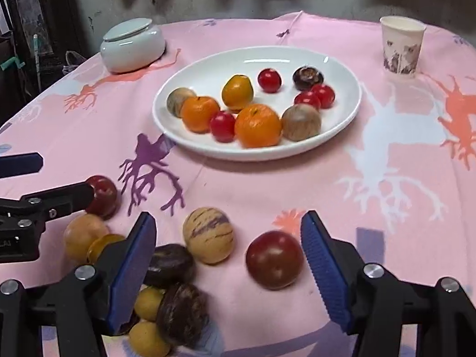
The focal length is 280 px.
In terms of depth, which comes first from the camera: the cloth seen at (441, 179) or the dark red tomato-like fruit seen at (275, 257)?
dark red tomato-like fruit
I'm about to grab the striped pale melon-like fruit seen at (207, 229). How wide is it in millimetres? Number only.
35
Which one's nearer, the plate or the striped pale melon-like fruit seen at (207, 229)?
striped pale melon-like fruit
